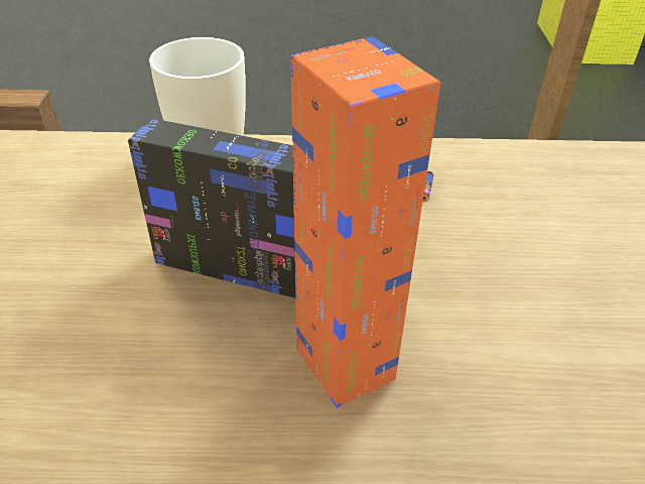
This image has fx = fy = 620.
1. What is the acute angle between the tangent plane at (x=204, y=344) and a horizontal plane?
0 degrees
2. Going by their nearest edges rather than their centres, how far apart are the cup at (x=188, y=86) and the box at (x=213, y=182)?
100 mm
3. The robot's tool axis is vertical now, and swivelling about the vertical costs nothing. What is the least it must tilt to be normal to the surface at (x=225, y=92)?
88 degrees
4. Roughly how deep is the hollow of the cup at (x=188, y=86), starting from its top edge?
121 mm
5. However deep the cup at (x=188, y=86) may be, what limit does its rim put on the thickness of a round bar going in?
90 mm
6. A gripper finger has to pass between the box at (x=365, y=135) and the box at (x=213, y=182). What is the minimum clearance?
19 mm
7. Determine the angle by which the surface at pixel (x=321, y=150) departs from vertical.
0 degrees
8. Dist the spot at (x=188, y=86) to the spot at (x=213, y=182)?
162 mm
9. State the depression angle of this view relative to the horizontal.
41 degrees
